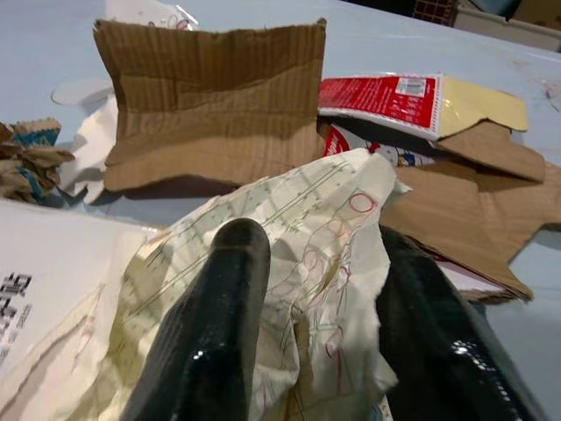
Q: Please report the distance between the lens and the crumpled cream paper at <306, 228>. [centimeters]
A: I'd say 11.7 cm.
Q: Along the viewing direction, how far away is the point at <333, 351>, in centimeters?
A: Approximately 7.1 cm.
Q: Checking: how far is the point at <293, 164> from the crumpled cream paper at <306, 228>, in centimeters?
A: I get 6.8 cm.
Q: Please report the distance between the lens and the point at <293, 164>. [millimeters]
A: Roughly 179 mm from the viewpoint.
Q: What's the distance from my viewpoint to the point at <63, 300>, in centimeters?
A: Roughly 12.6 cm.
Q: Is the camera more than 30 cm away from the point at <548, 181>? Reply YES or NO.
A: NO
